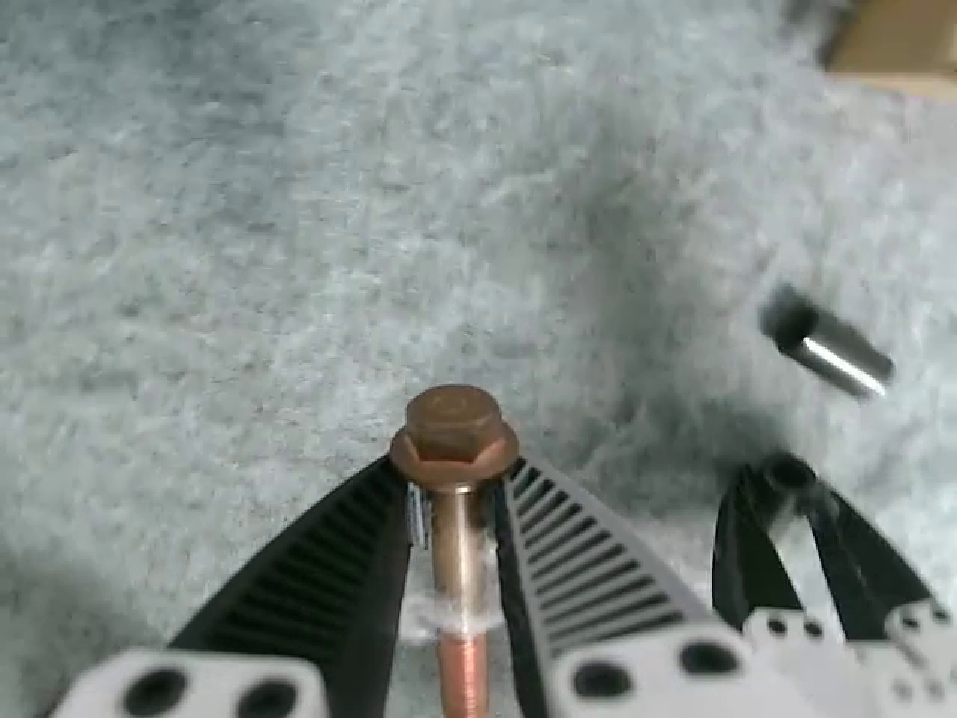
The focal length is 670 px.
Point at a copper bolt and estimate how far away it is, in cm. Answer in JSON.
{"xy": [455, 439], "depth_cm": 11.2}
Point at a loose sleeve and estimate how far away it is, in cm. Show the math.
Position in the image: (827, 353)
Edges: (765, 306), (887, 384)
Apparent size = sqrt((887 - 765)^2 + (384 - 306)^2) = 145 px
True size ≈ 4.6 cm
Distance from the camera = focal length * true size / apparent size = 670 * 4.6 / 145 = 21.3 cm
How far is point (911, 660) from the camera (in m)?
0.17
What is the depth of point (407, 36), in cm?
19.7
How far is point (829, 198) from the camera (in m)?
0.22
